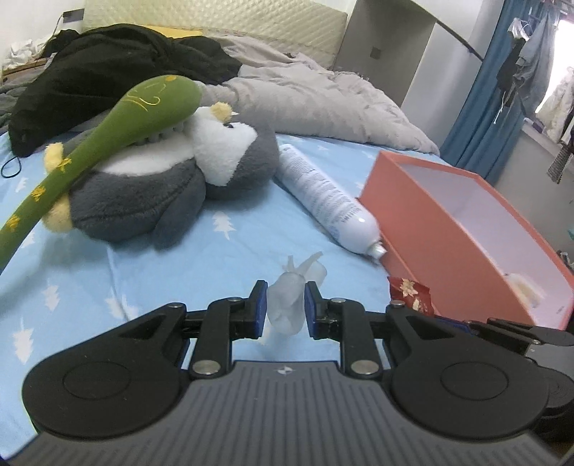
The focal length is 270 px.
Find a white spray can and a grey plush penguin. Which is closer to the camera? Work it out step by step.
White spray can: at (343, 217), depth ≈ 34.2 cm
Grey plush penguin: at (154, 186), depth ≈ 24.5 cm
Compare the depths: 24.5 < 34.2
Answer: grey plush penguin
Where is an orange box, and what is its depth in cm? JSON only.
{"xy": [451, 235], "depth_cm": 25.0}
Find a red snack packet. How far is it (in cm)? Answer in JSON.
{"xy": [415, 295], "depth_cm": 18.2}
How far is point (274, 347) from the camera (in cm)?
22.4
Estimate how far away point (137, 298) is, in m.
0.216
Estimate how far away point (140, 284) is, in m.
0.229
